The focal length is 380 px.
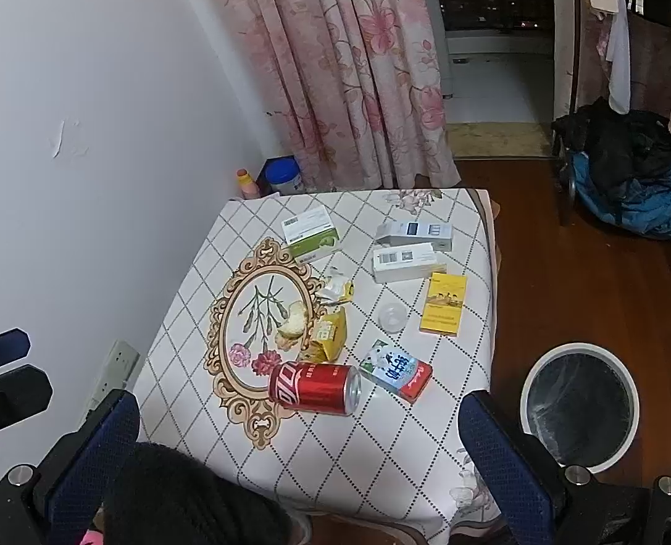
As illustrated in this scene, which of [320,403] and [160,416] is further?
[160,416]

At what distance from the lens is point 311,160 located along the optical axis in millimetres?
1304

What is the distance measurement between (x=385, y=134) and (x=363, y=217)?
668mm

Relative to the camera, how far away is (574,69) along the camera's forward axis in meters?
0.880

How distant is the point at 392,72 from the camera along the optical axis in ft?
3.514

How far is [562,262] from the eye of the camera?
1.024 m

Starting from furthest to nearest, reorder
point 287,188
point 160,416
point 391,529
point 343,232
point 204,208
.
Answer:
point 287,188 > point 204,208 > point 343,232 > point 160,416 > point 391,529

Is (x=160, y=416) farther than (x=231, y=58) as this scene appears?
No

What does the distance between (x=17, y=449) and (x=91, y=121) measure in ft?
2.639

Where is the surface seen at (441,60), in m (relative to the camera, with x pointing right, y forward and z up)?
(0.538, 1.614, 1.034)

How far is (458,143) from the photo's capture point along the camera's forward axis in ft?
4.952

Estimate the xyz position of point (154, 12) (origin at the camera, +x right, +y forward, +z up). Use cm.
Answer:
(-54.5, 89.1, 83.0)

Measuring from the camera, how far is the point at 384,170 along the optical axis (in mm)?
1366

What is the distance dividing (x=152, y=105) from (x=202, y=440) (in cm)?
93.7

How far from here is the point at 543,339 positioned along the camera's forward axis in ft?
2.947

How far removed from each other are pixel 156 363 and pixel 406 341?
16.91 inches

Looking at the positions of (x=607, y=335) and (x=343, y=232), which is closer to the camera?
(x=343, y=232)

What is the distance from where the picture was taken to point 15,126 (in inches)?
21.64

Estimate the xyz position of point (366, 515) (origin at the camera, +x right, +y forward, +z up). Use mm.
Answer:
(46, 405, -301)

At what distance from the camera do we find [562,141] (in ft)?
3.899

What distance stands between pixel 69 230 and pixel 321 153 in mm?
857

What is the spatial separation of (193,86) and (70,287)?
0.794 m

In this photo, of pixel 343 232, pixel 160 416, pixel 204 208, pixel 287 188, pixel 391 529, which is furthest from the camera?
pixel 287 188
